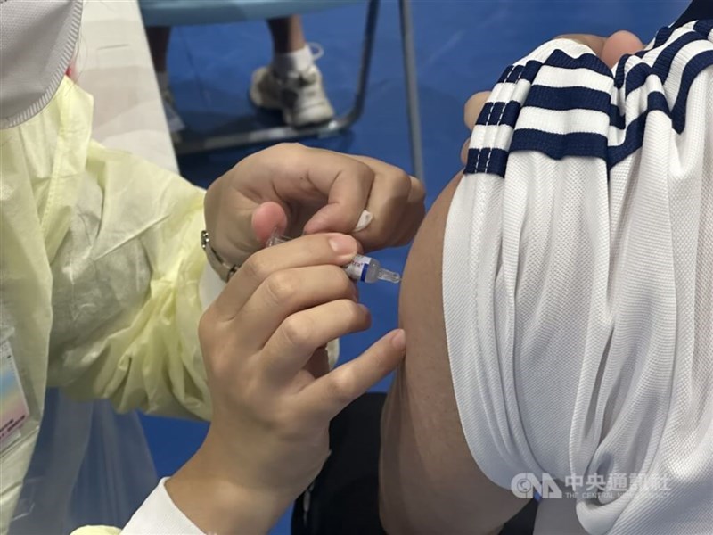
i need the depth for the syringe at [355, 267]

roughly 73.1 cm

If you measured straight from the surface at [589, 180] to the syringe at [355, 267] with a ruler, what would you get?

roughly 16.2 cm

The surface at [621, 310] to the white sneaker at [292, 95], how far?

roughly 151.5 cm

